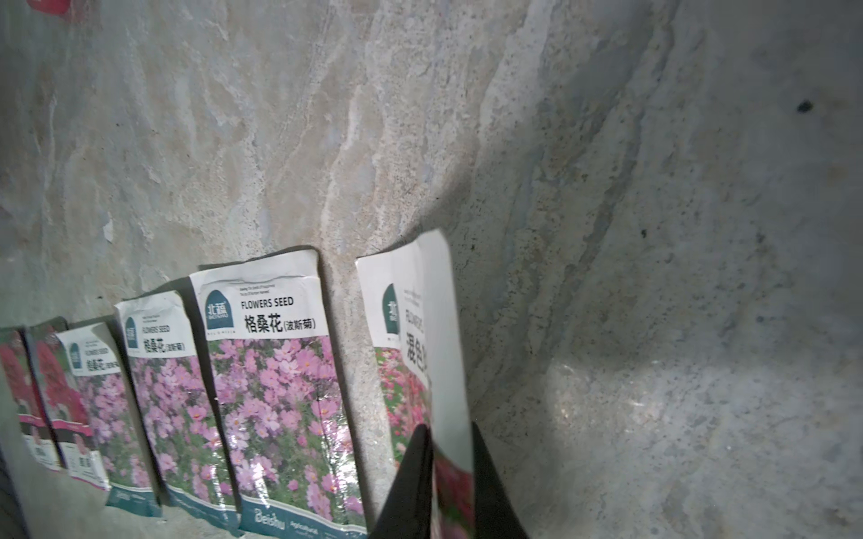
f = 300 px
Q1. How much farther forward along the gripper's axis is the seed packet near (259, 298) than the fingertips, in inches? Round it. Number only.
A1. 4

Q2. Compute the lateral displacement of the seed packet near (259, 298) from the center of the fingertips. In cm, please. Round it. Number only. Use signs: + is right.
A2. -11

